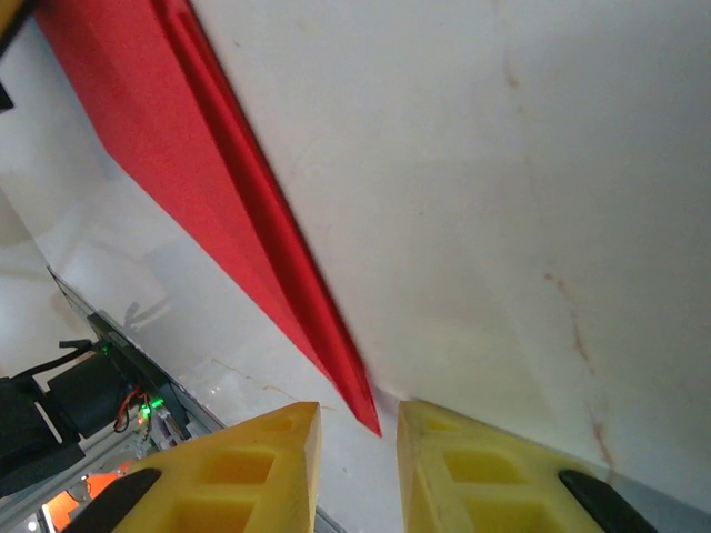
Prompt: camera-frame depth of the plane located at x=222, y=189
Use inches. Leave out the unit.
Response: 4.0

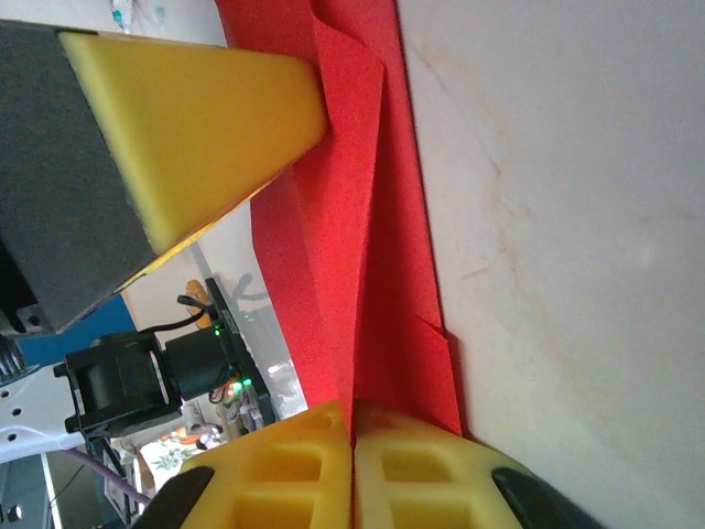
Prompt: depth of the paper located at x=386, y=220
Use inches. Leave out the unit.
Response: 2.9

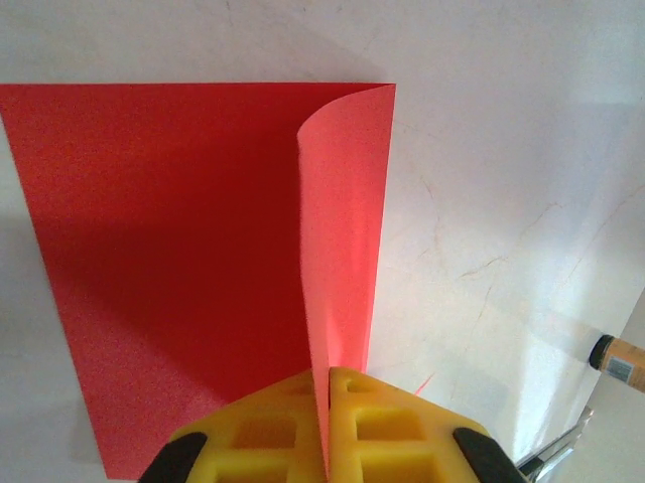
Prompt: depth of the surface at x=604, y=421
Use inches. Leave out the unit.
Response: 24.0

